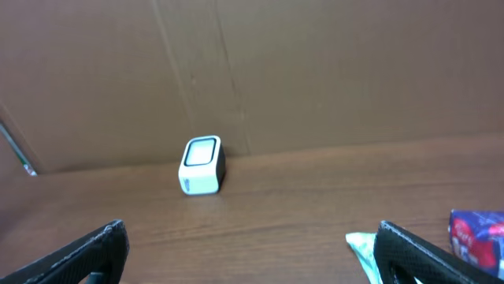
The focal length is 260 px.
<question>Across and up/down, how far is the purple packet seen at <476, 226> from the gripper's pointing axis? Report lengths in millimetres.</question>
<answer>256 mm right / 136 mm down</answer>
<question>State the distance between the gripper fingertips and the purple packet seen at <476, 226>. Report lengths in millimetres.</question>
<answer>327 mm</answer>
